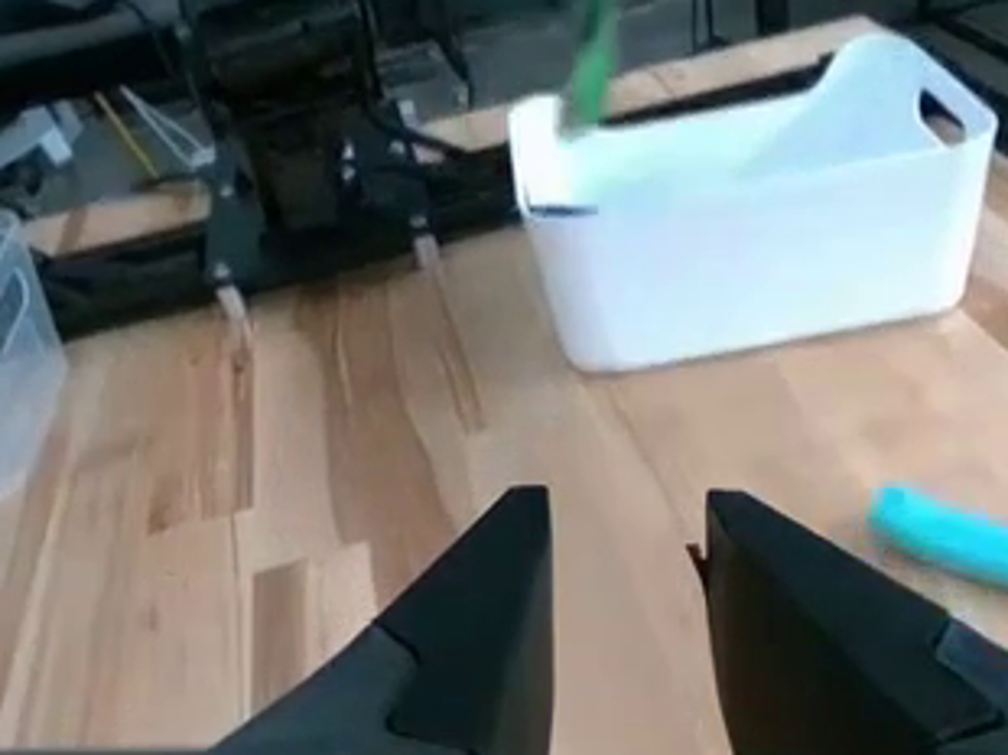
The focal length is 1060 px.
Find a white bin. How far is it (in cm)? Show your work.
Position in the image: (756, 226)
Edge pixels: (533, 244), (987, 157)
Span in pixels = √((987 − 533)² + (244 − 157)²) = 462 px
Actual span ≈ 18.3 cm
Distance from the camera = focal length × actual span / span in pixels = 1060 × 18.3 / 462 = 42.0 cm
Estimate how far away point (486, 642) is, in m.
0.071
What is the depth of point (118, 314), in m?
0.566
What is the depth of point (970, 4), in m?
3.011
